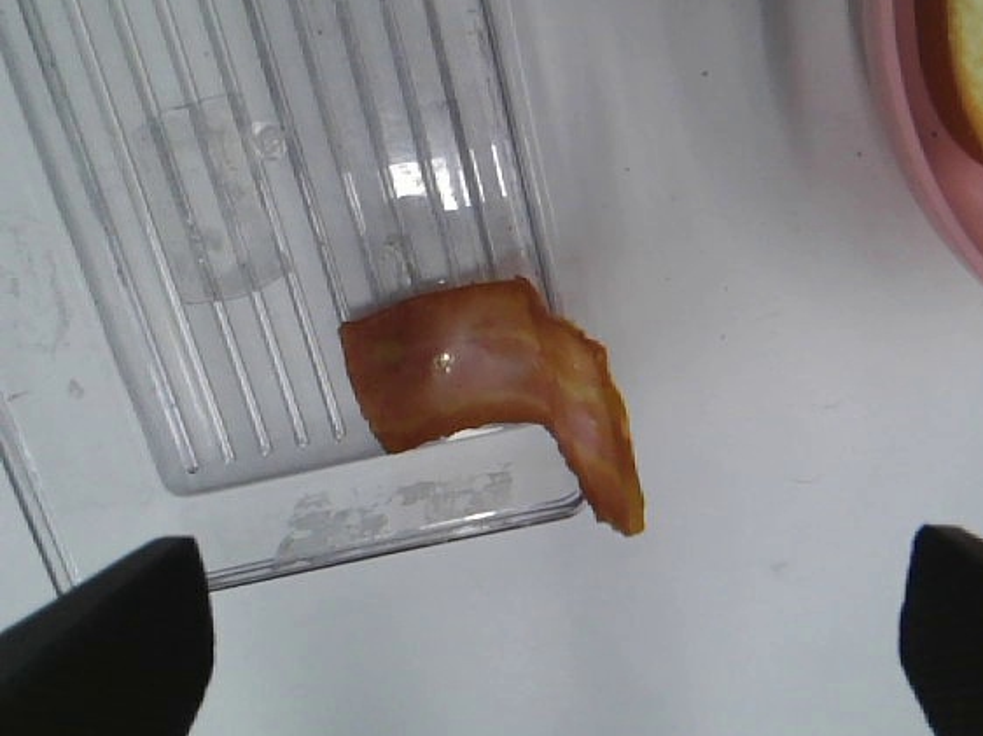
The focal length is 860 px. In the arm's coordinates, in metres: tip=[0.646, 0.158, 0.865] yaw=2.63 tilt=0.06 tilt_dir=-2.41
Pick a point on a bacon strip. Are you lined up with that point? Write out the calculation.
Bacon strip: pixel (499, 383)
Spot straight below the gripper: (543, 391)
Error right in the image ≈ -0.012 m
Error up in the image ≈ -0.012 m
Image right, in the arm's axes = (cos(yaw), sin(yaw)) = (cos(2.63), sin(2.63)) = (-0.872, 0.490)
Image up, in the arm's axes = (-sin(yaw), cos(yaw)) = (-0.490, -0.872)
Move = error right × image right + error up × image up = -0.012 × (-0.872, 0.490) + (-0.012) × (-0.490, -0.872) = (0.016, 0.005) m
Goal = tip + move = (0.646, 0.158) + (0.016, 0.005) = (0.662, 0.163) m
Distance to move = √(0.016² + 0.005²) = 0.017 m
Lined up (within 0.02 m)? 0.017 < 0.02, so yes
